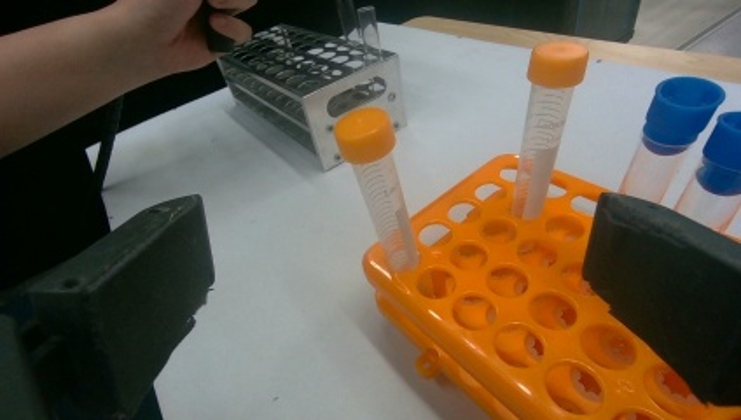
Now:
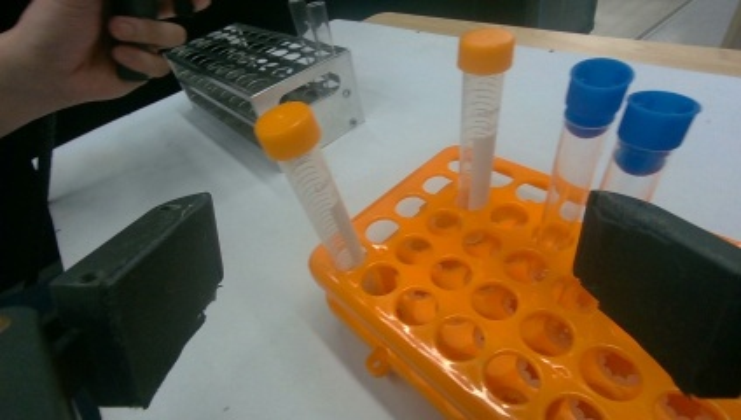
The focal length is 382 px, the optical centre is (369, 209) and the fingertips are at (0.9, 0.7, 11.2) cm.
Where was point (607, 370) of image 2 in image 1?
[666, 388]
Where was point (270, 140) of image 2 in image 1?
[347, 144]
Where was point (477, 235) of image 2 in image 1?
[529, 244]
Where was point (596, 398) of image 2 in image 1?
[664, 415]
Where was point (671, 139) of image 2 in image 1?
out of view
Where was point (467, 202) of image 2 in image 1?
[522, 211]
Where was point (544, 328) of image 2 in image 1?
[599, 341]
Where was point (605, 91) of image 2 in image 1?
[693, 110]
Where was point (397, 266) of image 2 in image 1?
[452, 271]
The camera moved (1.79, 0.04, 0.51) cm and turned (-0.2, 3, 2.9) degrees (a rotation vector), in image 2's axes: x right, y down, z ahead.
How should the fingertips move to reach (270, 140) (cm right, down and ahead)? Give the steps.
Same point in image 1: (347, 144)
Lens distortion: small
With the camera's turn undone = (347, 144) rotated by (0.2, -3, -2.9) degrees = (324, 144)
Shift in x = 324 − 270 = 54 px
Pixels from centre = 324 − 369 = -45 px
Depth = (focal length × move right − pixels from centre × move ahead) / shift = (382 × 1.79 − (-45) × 0.51) / 54 = (683.78 − (-22.95)) / 54 = 706.73 / 54 = 13.1 cm
Right of the camera = (x − centre x) × depth / focal length = (270 − 369) × 13.1 / 382 = -3.4 cm
Down from the camera = (y − centre y) × depth / focal length = (140 − 209) × 13.1 / 382 = -2.4 cm
From the fingertips = (right, down, depth) − fingertips = (-3.4, -2.4, 13.1) − (0.9, 0.7, 11.2) = (-4.3, -3.1, 1.9) cm
Between the fingers? no
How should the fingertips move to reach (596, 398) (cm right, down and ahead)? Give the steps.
Same point in image 1: (664, 415)
Lens distortion: small
With the camera's turn undone = (664, 415) rotated by (0.2, -3, -2.9) degrees = (642, 391)
Shift in x = 642 − 596 = 46 px
Pixels from centre = 642 − 369 = 273 px
Depth = (focal length × move right − pixels from centre × move ahead) / shift = (382 × 1.79 − 273 × 0.51) / 46 = (683.78 − 139.23) / 46 = 544.55 / 46 = 11.8 cm
Right of the camera = (x − centre x) × depth / focal length = (596 − 369) × 11.8 / 382 = 7.0 cm
Down from the camera = (y − centre y) × depth / focal length = (398 − 209) × 11.8 / 382 = 5.8 cm
From the fingertips = (right, down, depth) − fingertips = (7.0, 5.8, 11.8) − (0.9, 0.7, 11.2) = (6.1, 5.1, 0.6) cm
Between the fingers? no
